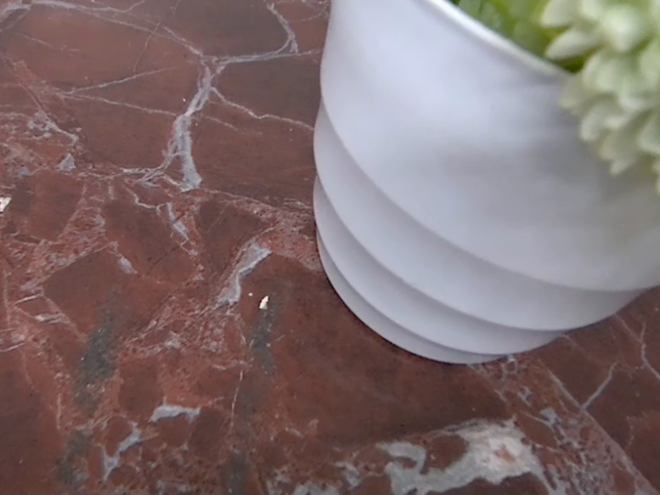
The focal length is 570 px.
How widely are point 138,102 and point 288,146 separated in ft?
0.229

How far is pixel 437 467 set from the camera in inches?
7.40

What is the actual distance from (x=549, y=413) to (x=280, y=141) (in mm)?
144

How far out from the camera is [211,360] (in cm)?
18.6

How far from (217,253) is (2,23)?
160 mm

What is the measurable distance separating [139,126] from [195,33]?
0.074 metres

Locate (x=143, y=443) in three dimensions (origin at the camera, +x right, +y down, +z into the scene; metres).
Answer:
(-0.056, 0.054, 0.164)

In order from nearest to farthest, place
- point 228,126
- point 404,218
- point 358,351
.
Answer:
point 404,218, point 358,351, point 228,126

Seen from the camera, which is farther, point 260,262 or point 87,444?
point 260,262

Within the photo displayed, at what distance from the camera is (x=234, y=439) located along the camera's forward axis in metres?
0.173

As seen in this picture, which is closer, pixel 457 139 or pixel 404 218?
pixel 457 139

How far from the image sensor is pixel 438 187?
5.47 inches

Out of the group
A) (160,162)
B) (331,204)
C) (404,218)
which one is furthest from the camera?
(160,162)

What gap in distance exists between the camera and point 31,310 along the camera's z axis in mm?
177

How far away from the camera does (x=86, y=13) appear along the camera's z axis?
0.901 feet

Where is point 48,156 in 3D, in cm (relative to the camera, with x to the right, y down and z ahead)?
(-11.4, -3.4, 21.5)

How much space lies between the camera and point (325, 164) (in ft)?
0.575

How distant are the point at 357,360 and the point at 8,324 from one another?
0.117 metres

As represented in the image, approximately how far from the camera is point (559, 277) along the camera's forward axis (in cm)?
14.7

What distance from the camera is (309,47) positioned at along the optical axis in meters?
0.304

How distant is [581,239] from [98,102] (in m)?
0.196

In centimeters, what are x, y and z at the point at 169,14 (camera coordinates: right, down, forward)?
(-8.6, -11.4, 29.1)
